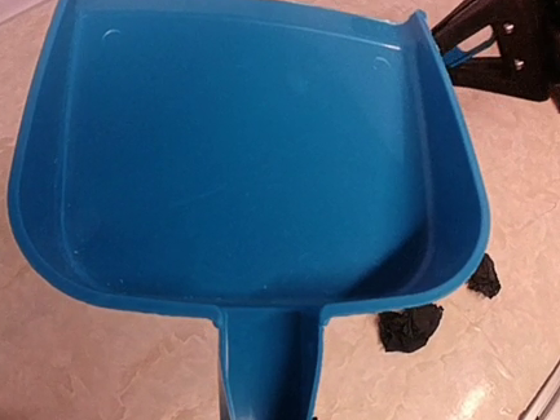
Looking at the spot at column 154, row 416 and the spot at column 163, row 114, the camera sits closer to the spot at column 163, row 114.
